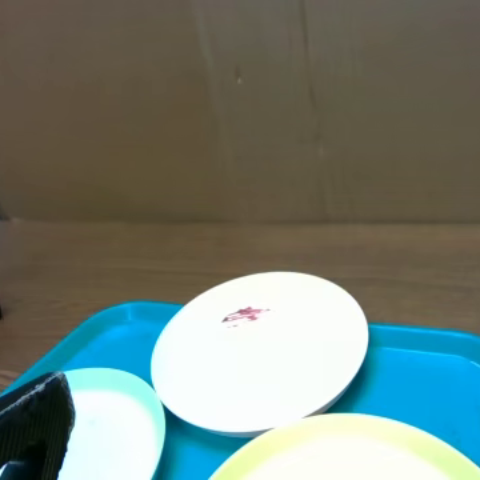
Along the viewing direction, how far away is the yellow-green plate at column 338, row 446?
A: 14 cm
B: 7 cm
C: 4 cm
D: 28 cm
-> D
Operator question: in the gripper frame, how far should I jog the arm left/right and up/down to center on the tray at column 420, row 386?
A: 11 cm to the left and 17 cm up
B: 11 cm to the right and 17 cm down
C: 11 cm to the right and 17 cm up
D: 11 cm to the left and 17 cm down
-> B
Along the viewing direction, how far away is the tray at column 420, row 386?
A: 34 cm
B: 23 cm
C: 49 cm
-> A
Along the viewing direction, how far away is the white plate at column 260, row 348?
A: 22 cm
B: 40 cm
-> B
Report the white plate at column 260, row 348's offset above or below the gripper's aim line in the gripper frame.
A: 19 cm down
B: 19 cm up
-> A
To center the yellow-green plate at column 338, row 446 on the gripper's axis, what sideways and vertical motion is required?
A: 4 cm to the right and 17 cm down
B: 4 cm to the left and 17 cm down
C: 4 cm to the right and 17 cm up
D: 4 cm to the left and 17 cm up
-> A
